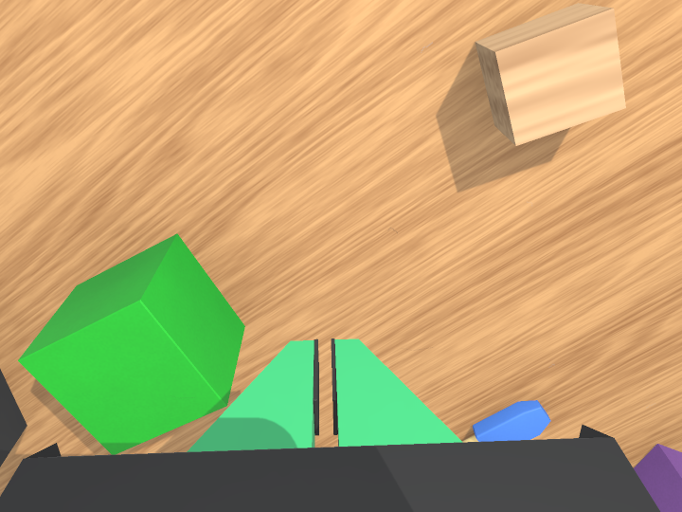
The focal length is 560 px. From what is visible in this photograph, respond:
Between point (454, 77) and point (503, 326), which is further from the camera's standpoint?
point (503, 326)

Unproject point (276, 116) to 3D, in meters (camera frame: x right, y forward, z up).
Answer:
(-0.018, 0.152, 0.038)

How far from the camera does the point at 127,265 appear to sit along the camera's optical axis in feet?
0.540

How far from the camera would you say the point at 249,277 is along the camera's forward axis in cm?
17.5

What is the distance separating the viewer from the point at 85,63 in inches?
5.70

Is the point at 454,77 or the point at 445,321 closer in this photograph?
the point at 454,77

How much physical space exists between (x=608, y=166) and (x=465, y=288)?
0.055 m

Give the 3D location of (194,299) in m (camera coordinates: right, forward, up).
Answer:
(-0.042, 0.159, -0.012)

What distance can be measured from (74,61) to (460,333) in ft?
0.458

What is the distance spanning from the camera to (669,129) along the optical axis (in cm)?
15.6

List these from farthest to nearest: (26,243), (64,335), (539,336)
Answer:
(539,336)
(26,243)
(64,335)

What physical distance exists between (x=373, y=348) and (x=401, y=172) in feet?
0.205

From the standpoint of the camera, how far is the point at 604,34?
0.126 m

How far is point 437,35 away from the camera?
144mm

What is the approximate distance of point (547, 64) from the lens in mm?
129

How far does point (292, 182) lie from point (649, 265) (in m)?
0.115

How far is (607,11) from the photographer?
124 mm
